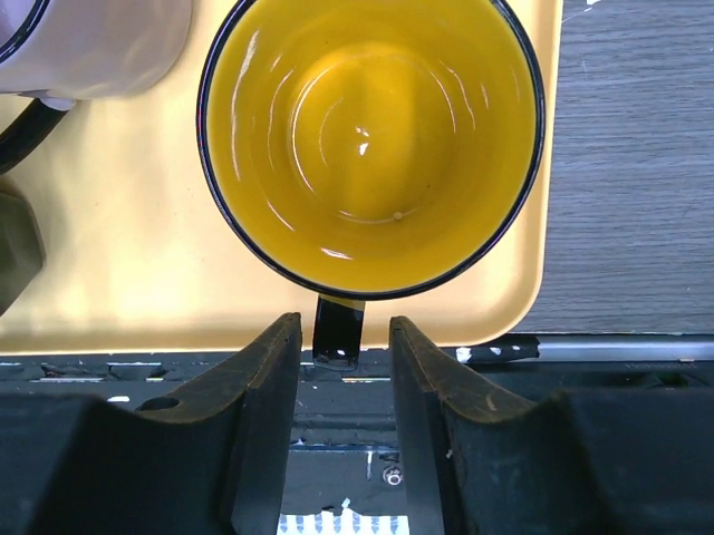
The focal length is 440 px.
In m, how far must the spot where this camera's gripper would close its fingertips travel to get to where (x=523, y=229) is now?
0.102

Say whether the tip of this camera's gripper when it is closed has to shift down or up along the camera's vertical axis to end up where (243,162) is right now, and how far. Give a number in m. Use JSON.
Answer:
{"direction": "up", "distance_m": 0.049}

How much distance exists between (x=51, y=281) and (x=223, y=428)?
0.204 metres

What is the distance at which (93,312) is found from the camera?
0.726 ft

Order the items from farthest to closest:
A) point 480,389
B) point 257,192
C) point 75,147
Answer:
point 75,147 → point 257,192 → point 480,389

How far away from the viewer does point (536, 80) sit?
0.106 metres

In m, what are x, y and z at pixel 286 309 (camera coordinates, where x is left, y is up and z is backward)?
(0.032, -0.018, -0.216)

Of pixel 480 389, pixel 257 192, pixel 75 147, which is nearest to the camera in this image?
pixel 480 389

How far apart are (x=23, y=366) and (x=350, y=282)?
214 mm

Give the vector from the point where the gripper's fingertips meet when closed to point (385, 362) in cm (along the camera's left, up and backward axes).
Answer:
(-2.0, -2.8, -7.5)

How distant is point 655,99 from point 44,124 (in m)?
0.253

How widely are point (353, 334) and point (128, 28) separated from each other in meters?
0.121

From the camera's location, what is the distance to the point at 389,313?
0.699 ft

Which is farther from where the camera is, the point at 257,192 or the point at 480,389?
the point at 257,192

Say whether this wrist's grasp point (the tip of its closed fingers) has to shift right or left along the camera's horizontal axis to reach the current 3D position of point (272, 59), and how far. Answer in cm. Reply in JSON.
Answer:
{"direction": "left", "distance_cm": 1.9}

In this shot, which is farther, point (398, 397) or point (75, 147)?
point (75, 147)

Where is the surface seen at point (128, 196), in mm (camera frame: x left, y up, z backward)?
(104, 36, -204)

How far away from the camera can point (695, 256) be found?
0.203 metres

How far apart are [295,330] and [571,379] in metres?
0.154

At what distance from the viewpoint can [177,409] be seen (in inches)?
2.72

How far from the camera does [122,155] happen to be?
0.652 feet

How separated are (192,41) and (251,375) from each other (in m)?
0.157

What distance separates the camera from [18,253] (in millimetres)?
189

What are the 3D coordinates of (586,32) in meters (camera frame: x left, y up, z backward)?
(-0.097, 0.099, -0.178)

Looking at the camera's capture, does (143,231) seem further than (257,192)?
Yes

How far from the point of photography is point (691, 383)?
0.665 feet

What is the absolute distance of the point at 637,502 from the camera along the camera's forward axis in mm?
30
